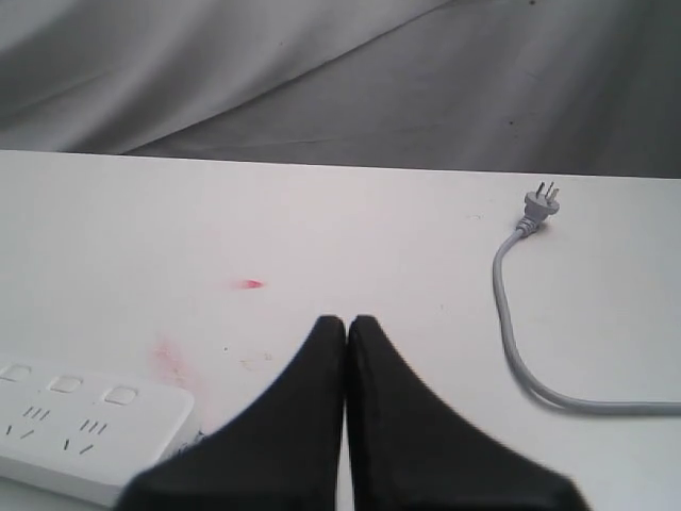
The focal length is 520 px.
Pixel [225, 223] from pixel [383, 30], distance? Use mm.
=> 733 mm
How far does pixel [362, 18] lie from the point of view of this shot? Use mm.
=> 1138 mm
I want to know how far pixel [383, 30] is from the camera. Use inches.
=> 45.0 in
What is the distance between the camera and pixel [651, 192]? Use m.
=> 0.620 m
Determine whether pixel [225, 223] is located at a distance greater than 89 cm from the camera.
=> no
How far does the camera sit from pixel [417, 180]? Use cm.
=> 67.8 cm
